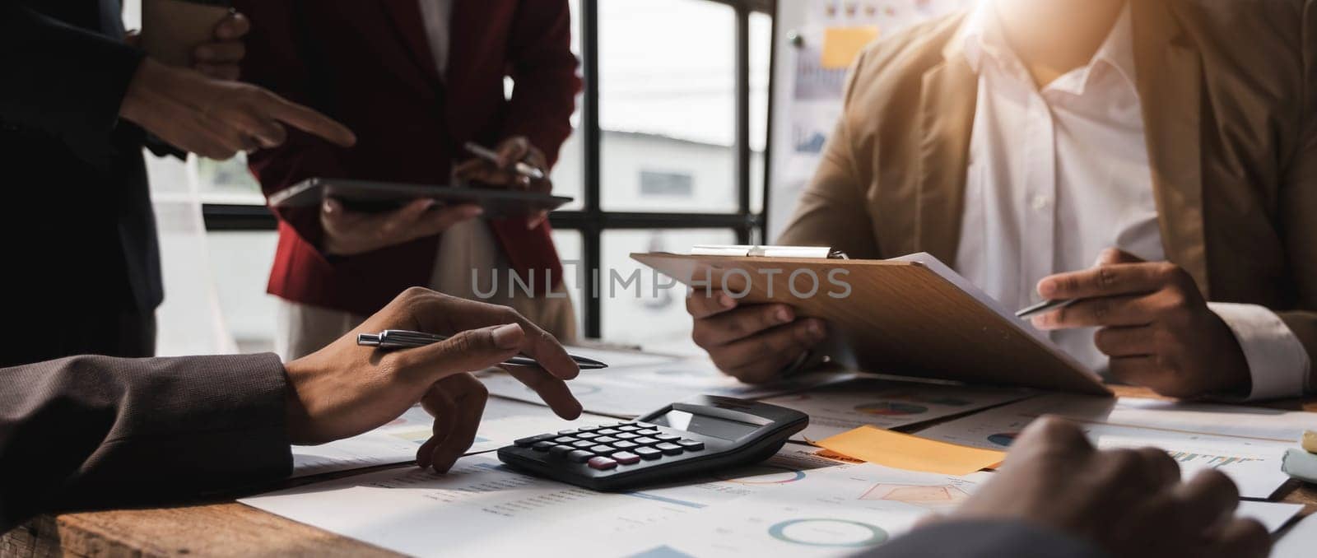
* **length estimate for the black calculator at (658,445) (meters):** 0.145
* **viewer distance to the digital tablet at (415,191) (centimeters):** 101.4
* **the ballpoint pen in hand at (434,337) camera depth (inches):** 24.1
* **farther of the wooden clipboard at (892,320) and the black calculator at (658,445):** wooden clipboard
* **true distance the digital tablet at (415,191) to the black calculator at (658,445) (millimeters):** 478
